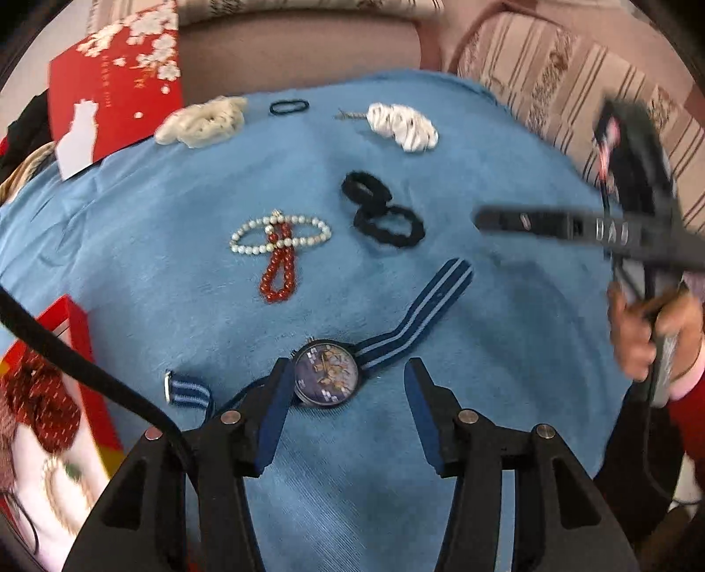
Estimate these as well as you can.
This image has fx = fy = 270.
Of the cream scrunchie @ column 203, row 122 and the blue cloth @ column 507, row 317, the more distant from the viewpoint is the cream scrunchie.
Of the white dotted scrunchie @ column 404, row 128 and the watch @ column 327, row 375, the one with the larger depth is the white dotted scrunchie.
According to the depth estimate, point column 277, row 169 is 233 millimeters from the camera.
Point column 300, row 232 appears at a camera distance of 203 millimeters.
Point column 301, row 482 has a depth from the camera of 118 millimeters.
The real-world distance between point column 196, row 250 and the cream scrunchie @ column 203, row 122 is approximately 196 millimeters.
